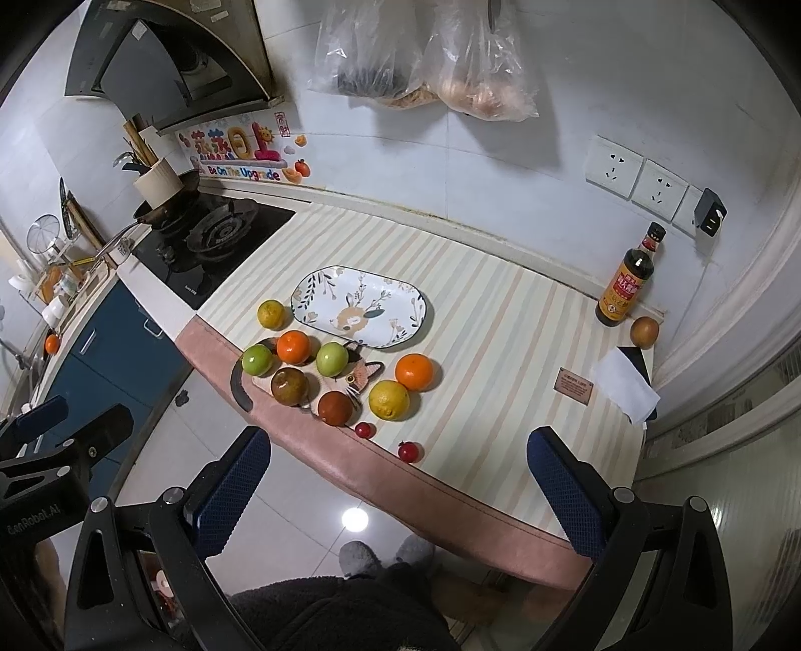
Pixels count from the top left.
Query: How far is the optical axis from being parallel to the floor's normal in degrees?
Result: 34°
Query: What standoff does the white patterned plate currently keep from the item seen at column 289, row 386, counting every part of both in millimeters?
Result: 107 millimetres
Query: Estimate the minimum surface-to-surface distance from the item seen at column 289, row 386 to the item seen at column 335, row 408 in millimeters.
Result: 38 millimetres
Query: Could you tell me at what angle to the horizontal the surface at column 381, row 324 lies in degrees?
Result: 2°
